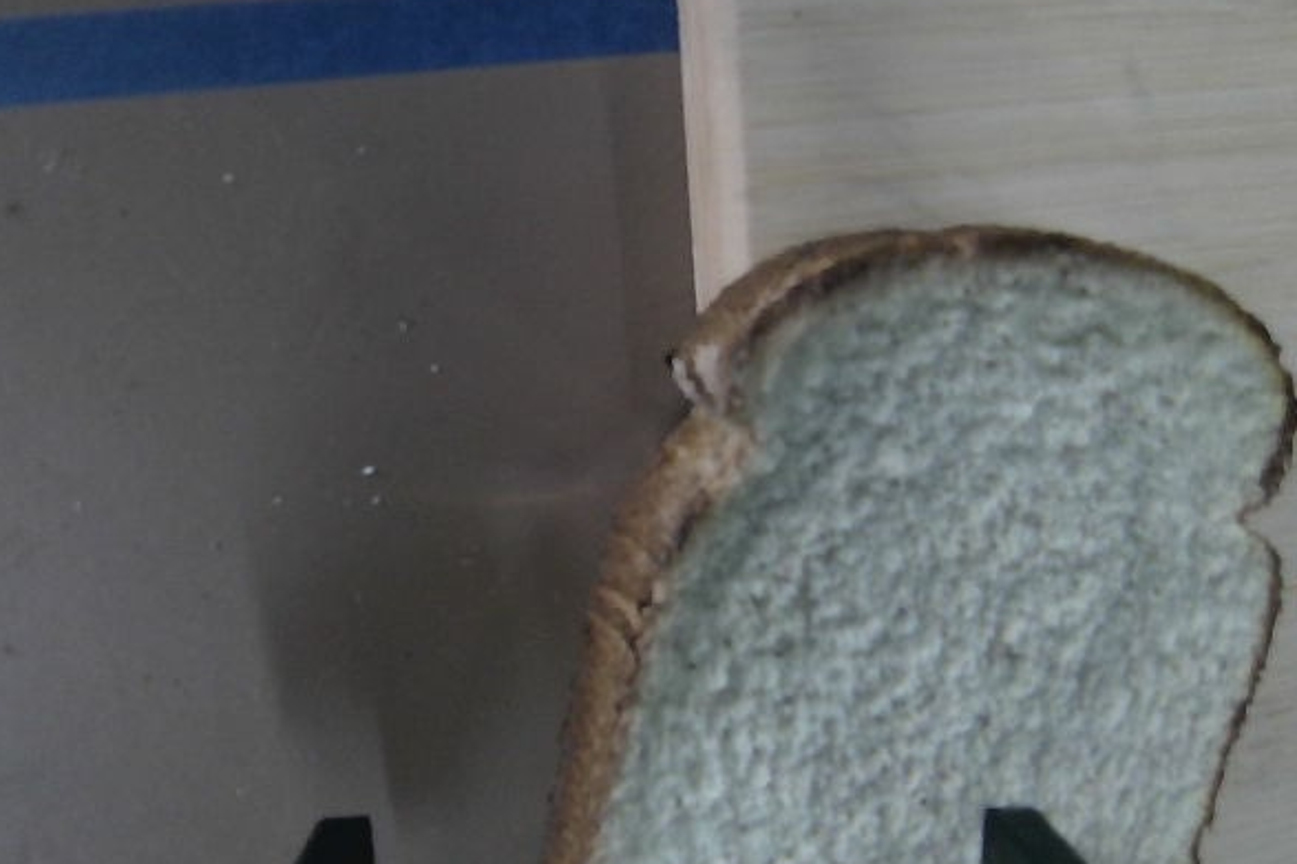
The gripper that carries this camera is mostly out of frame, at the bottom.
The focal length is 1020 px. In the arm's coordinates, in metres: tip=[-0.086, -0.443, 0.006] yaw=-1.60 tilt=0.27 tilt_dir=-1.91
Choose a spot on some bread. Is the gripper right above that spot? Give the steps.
Bread: pixel (935, 566)
Where the gripper would land: (672, 843)
Error right in the image ≈ 0.032 m
Error up in the image ≈ 0.047 m
Image right, in the arm's axes = (cos(yaw), sin(yaw)) = (cos(-1.60), sin(-1.60)) = (-0.029, -1.000)
Image up, in the arm's axes = (-sin(yaw), cos(yaw)) = (1.000, -0.029)
Move = error right × image right + error up × image up = 0.032 × (-0.029, -1.000) + 0.047 × (1.000, -0.029) = (0.046, -0.033) m
Goal = tip + move = (-0.086, -0.443) + (0.046, -0.033) = (-0.040, -0.476) m
Distance to move = √(0.046² + (-0.033)²) = 0.057 m
Lined up (within 0.02 m)? 0.057 ≥ 0.02, so no
